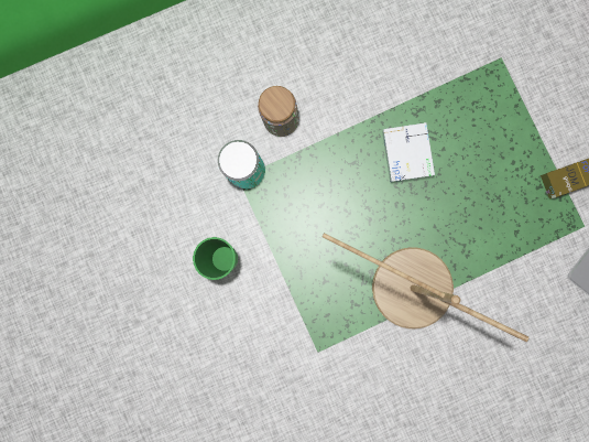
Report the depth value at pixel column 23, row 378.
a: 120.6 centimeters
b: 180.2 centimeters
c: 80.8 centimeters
a

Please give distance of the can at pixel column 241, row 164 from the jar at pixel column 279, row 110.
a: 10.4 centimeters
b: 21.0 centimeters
a

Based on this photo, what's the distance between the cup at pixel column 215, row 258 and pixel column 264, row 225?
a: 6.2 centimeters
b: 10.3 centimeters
b

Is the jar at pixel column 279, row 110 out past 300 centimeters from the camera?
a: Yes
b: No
b

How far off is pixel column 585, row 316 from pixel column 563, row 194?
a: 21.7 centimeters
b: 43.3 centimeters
a

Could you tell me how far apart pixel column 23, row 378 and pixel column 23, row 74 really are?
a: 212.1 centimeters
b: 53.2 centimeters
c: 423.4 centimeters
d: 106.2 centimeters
b

